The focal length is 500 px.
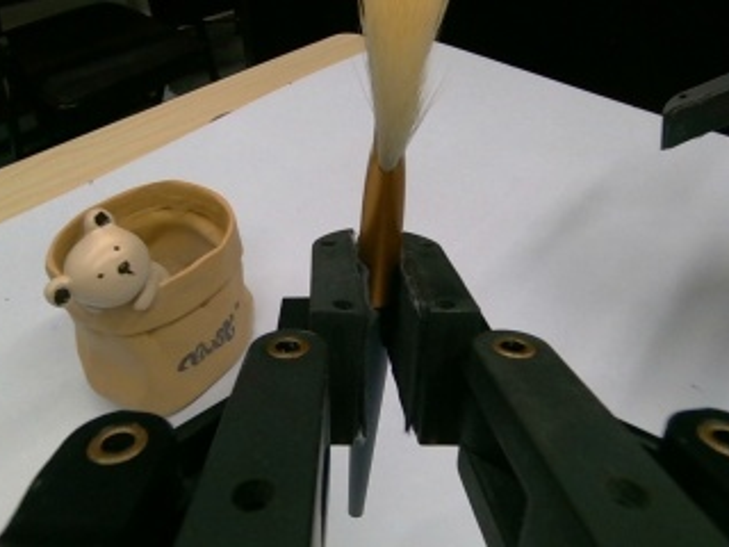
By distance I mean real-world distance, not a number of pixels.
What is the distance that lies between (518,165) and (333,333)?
1.132 feet

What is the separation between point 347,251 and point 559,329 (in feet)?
0.688

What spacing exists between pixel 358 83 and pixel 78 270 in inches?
14.78

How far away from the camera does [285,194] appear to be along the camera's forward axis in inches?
13.68

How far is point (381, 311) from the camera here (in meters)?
0.102

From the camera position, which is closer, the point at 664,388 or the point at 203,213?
the point at 203,213

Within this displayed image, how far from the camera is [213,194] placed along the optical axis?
220 millimetres

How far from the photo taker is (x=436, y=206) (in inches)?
13.73

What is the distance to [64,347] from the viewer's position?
24.9cm

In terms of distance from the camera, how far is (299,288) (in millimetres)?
286

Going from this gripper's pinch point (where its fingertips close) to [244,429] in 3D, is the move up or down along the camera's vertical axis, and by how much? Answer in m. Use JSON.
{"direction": "down", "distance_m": 0.016}

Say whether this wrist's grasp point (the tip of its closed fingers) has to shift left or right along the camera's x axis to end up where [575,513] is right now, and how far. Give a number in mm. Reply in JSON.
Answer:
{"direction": "right", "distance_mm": 16}

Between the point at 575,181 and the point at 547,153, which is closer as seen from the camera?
the point at 575,181

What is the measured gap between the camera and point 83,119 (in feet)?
3.049

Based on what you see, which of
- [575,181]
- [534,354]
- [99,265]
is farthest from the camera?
[575,181]

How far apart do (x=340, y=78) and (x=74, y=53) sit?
2.663 feet

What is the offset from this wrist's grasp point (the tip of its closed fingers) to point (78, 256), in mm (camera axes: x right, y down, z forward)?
(-99, -8, 46)

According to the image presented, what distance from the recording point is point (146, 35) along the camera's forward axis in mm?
1062

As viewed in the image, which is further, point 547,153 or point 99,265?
point 547,153

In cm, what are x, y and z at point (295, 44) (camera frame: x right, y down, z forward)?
(-18.4, -60.2, 129.0)

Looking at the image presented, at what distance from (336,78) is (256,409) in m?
0.462

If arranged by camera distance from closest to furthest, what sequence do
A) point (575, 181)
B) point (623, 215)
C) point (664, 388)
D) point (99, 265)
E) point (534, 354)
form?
point (534, 354) < point (99, 265) < point (664, 388) < point (623, 215) < point (575, 181)

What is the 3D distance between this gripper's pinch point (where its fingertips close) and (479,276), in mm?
201

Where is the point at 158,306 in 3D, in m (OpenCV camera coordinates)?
(-0.078, 0.012, 0.183)

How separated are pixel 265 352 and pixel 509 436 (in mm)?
35

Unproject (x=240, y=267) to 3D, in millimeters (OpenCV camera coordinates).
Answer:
(-56, -3, 220)

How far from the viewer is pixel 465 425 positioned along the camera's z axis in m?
0.084
